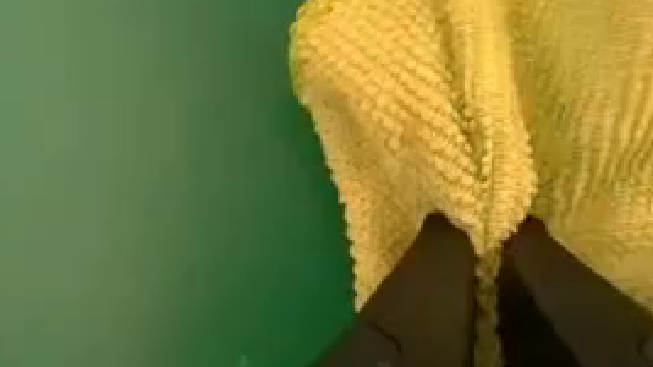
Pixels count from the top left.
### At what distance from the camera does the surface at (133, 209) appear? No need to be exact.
0.12 m.

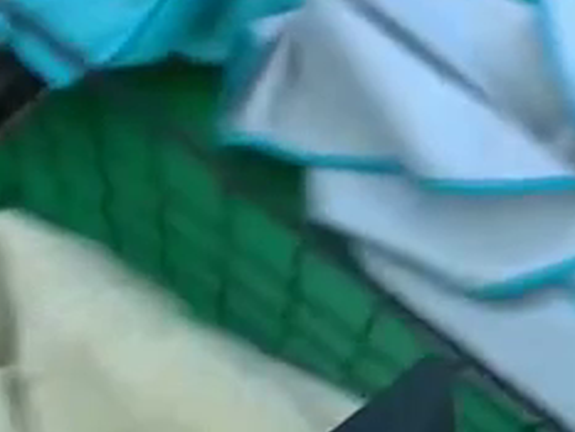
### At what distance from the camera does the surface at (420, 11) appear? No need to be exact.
0.35 m.

